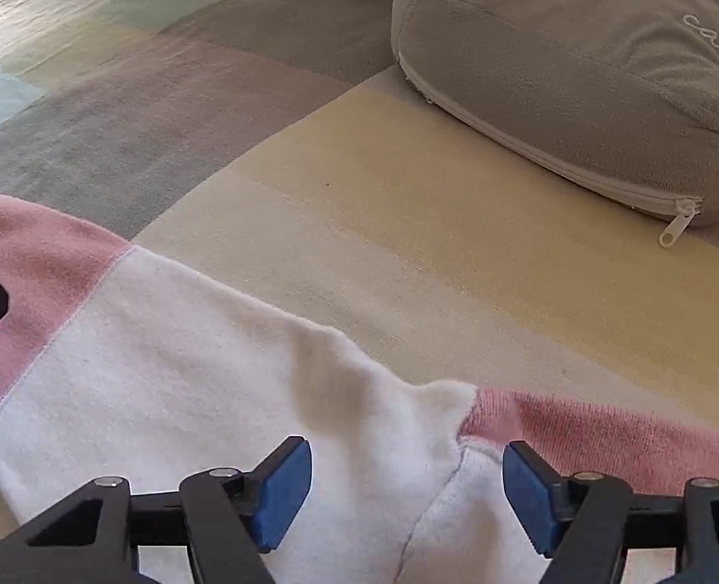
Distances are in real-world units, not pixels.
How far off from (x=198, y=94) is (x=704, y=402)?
1.203ft

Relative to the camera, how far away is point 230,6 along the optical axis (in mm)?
487

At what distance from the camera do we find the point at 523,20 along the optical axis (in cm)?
28.4

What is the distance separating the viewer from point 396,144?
1.013 feet

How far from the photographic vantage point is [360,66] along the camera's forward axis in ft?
1.248

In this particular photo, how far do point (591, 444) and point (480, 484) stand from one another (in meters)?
0.048

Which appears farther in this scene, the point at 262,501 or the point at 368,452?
the point at 368,452

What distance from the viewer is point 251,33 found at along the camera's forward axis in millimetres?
433

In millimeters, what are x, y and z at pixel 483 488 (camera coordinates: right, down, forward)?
(40, 64, 161)

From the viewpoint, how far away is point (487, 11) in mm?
293

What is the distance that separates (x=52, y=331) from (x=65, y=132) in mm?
196

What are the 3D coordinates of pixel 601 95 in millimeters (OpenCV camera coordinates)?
(133, -113, 261)

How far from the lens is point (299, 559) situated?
0.154 metres

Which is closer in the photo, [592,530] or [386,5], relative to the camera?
[592,530]

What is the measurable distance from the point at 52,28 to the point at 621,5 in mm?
598

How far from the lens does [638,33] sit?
0.257m

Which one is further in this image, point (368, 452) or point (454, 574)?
point (368, 452)

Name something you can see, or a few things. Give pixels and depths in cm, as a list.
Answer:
- grey cat cushion (611,32): 26.4 cm
- pink cuff (28,245): 24.3 cm
